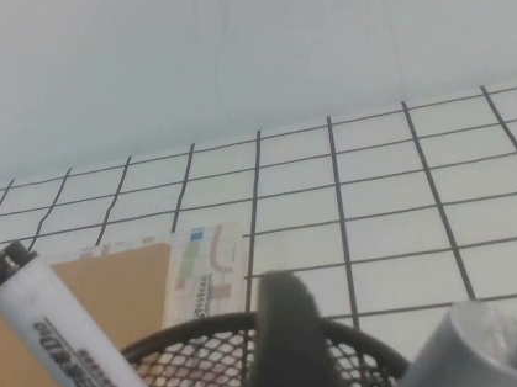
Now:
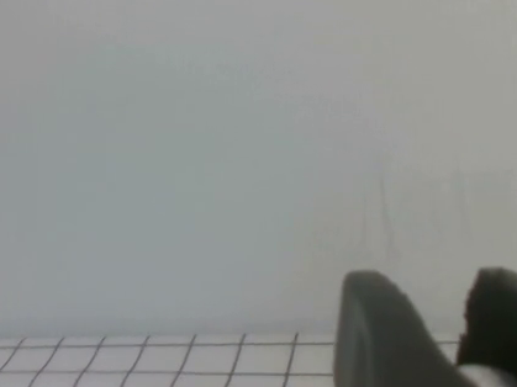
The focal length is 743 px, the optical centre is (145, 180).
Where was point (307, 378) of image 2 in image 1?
[137, 198]
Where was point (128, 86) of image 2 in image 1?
out of view
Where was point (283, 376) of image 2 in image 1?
[109, 202]
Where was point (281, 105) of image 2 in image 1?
out of view
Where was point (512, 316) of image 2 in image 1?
on the gripper
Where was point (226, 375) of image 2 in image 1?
[42, 213]
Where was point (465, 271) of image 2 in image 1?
[307, 51]
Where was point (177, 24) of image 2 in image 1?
out of view
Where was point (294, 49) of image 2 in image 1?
out of view
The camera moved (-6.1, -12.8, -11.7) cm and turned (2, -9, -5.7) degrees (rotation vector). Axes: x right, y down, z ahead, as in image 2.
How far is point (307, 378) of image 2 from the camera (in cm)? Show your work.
Match in image 1: (137, 198)
Lens distortion: small
Without the rotation = (137, 198) rotated by (-2, 9, 5.7) degrees = (251, 229)
Disparity in y = 229 - 378 = -149 px
Pixels from centre = 229 - 180 = 49 px
Depth = (focal length * move down - pixels from centre * move ahead) / disparity = (743 * (-12.8) - 49 * (-11.7)) / (-149) = (-9510.4 - (-573.3)) / (-149) = -8937.1 / (-149) = 60.0 cm
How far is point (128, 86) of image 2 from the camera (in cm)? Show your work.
Match in image 1: out of view, so can't triangulate
Depth ~ 64.0 cm
